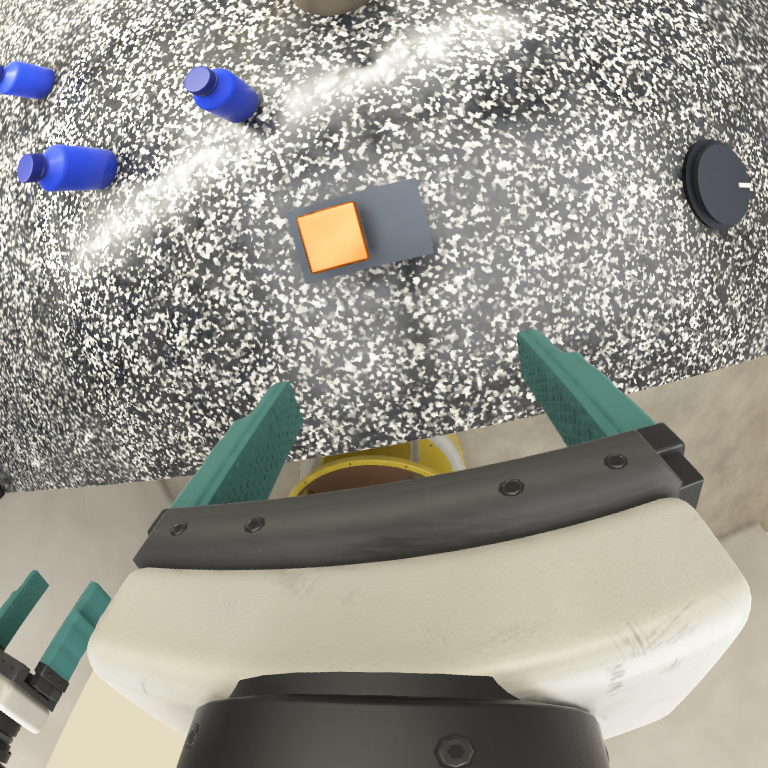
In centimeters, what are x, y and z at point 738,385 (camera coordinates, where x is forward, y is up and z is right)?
(129.4, -0.7, 165.4)

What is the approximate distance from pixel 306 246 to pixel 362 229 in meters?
0.049

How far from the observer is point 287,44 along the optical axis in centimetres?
26.4

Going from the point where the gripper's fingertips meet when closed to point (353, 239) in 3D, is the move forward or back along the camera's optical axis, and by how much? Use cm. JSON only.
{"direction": "forward", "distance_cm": 11.9}

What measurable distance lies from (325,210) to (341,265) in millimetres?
48

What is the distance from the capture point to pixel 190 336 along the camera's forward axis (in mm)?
390

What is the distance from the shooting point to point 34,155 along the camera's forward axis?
0.667 ft

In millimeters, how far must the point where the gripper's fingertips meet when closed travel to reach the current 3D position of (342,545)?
127

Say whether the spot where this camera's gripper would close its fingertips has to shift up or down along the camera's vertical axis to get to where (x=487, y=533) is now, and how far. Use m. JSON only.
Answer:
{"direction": "down", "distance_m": 0.026}

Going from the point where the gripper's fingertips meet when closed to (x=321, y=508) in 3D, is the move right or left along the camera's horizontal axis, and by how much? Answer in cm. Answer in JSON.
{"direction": "left", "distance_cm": 2.2}

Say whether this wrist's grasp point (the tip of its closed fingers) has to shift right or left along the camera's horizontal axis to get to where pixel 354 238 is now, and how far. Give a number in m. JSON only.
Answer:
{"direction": "left", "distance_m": 0.034}

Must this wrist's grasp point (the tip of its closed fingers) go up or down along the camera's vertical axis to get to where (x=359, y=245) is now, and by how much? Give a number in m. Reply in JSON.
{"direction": "up", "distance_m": 0.111}

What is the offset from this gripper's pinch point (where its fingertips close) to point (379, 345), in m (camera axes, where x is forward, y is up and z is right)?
(0.199, 0.036, -0.015)

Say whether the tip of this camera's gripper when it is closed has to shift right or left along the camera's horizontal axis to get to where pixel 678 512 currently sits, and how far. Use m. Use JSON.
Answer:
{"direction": "right", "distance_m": 0.035}

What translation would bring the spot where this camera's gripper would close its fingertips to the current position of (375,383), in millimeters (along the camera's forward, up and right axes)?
(216, -2, -19)

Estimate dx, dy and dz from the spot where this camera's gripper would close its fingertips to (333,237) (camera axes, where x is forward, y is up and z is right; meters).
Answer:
(0.119, 0.118, -0.052)

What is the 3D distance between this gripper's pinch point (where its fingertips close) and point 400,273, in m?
0.197

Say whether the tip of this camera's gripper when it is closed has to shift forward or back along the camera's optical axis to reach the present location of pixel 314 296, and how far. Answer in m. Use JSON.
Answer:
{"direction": "forward", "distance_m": 0.182}

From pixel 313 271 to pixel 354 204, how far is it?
6.6 centimetres

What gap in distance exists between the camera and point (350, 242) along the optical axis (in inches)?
12.03
